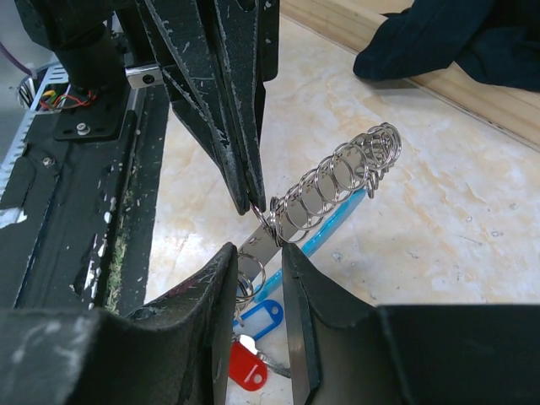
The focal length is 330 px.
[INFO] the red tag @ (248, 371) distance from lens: 225 millimetres
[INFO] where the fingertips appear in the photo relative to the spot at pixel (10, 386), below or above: Above
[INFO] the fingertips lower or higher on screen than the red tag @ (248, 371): Higher
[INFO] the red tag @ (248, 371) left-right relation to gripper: Left
